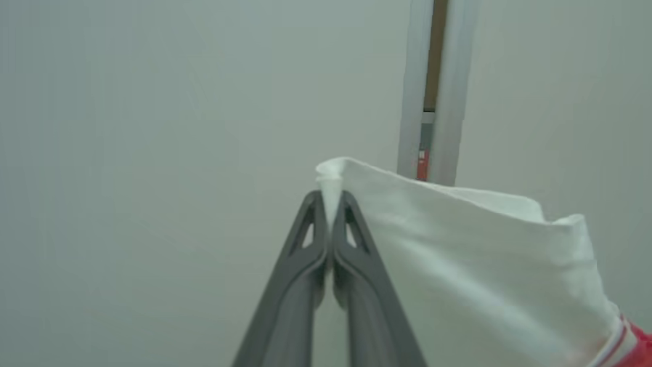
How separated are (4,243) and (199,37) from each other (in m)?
0.395

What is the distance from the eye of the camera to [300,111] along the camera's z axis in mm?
470

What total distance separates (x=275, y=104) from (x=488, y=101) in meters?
0.289

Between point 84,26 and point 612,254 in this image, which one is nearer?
point 84,26

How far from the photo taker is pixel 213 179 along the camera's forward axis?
0.477 metres

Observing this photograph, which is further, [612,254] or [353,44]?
[612,254]

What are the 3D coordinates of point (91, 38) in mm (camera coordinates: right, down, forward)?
(-293, -183, 429)

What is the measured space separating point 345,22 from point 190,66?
0.207m

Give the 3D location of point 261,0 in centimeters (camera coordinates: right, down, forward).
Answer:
(-8.2, -23.0, 44.0)

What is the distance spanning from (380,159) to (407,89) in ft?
0.328

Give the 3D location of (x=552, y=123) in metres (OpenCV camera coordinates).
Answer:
(0.317, -0.084, 0.498)

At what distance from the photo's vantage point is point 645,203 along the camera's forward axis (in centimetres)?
53.2

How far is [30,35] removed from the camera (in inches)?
16.58

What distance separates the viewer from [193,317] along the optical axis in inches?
20.30

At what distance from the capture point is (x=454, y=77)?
1.578 feet

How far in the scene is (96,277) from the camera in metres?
0.491

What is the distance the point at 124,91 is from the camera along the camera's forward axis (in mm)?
445

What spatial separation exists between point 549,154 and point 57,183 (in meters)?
0.681

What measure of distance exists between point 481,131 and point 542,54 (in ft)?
0.426

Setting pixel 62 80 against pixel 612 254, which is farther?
pixel 612 254

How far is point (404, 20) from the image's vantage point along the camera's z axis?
461 millimetres
